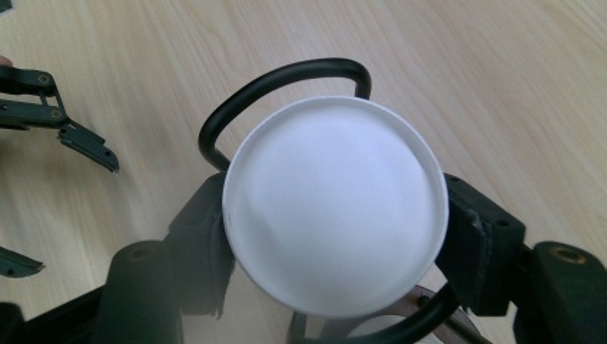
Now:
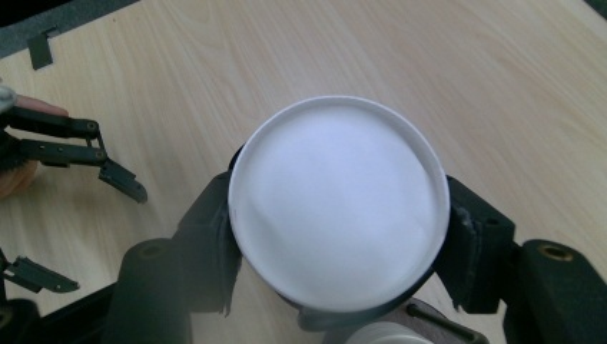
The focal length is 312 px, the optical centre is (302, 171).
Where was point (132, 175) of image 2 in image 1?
[100, 139]
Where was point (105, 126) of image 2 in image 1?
[74, 83]
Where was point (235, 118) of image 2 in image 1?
[225, 75]
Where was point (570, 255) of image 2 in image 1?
on the gripper
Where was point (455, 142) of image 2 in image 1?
[484, 108]
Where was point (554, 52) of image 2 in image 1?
out of view
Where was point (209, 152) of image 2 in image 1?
[195, 115]
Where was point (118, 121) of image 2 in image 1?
[90, 77]
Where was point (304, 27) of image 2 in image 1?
out of view
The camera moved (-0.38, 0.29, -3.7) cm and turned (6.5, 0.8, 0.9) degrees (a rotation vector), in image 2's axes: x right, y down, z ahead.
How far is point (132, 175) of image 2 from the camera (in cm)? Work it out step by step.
Match in image 1: (100, 139)
Lens distortion: small
With the camera's turn undone = (100, 139) rotated by (-6.5, -0.8, -0.9) degrees = (95, 178)
Shift in x = 95 - 132 = -37 px
Pixels from centre = 95 - 302 = -207 px
Depth = (focal length · move right - pixels from centre · move ahead) / shift = (312 · (-0.38) - (-207) · (-3.7)) / (-37) = (-118.56 - 765.9) / (-37) = -884.46 / (-37) = 23.9 cm
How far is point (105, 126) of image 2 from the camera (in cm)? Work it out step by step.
Match in image 1: (74, 83)
Lens distortion: small
With the camera's turn undone = (74, 83) rotated by (-6.5, -0.8, -0.9) degrees = (72, 123)
Shift in x = 72 - 105 = -33 px
Pixels from centre = 72 - 302 = -230 px
Depth = (focal length · move right - pixels from centre · move ahead) / shift = (312 · (-0.38) - (-230) · (-3.7)) / (-33) = (-118.56 - 851) / (-33) = -969.56 / (-33) = 29.4 cm
